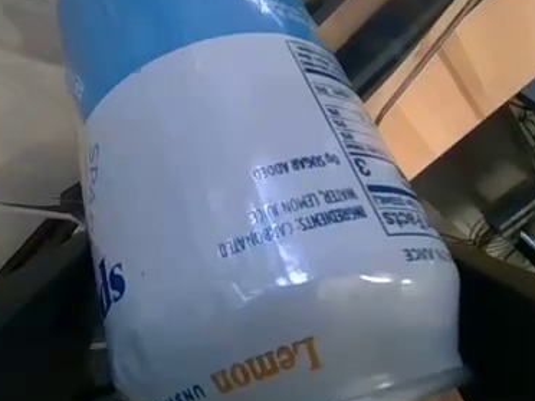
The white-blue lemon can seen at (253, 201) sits 3.9 cm from the gripper's fingertips.
